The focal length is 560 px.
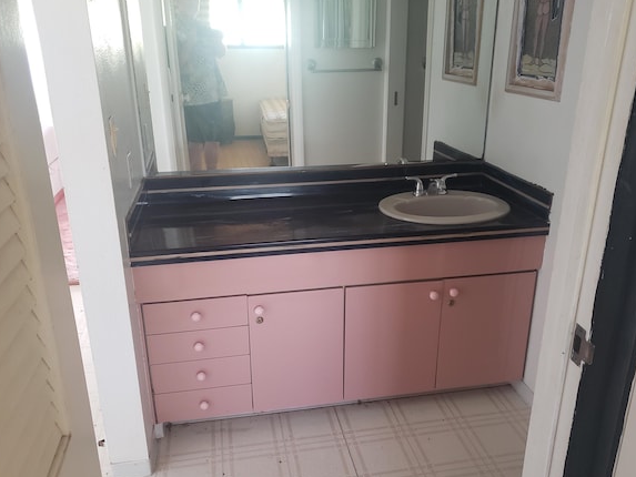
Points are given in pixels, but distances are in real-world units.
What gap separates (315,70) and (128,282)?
1141 mm

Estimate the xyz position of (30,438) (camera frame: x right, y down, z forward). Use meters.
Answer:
(-0.33, 0.23, 0.65)

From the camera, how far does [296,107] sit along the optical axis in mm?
2295

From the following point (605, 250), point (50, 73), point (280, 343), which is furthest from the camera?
point (280, 343)

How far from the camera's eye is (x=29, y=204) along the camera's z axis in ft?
2.23

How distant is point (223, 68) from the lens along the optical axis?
210cm

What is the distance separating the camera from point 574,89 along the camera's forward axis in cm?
179

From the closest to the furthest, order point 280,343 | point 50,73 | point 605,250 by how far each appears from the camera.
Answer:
1. point 605,250
2. point 50,73
3. point 280,343

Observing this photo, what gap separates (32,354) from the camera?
0.67 meters

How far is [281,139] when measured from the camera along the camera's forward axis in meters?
2.26

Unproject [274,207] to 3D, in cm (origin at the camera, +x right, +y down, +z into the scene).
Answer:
(-17, -12, 222)

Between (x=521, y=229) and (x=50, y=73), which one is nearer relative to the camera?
(x=50, y=73)

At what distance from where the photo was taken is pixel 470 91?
237cm

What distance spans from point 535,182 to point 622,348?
1.38 metres

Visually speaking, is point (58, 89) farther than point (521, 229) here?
No

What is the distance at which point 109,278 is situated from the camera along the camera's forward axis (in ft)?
5.41

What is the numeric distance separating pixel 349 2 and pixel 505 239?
1.09 m

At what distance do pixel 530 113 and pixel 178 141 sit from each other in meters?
1.32

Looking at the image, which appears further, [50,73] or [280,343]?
[280,343]

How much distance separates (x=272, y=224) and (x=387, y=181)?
2.01 feet

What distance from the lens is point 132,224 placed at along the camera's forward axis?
190 cm

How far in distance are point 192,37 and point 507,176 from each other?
4.35 feet

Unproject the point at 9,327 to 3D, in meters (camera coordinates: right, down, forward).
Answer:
(-0.34, 0.10, 0.62)
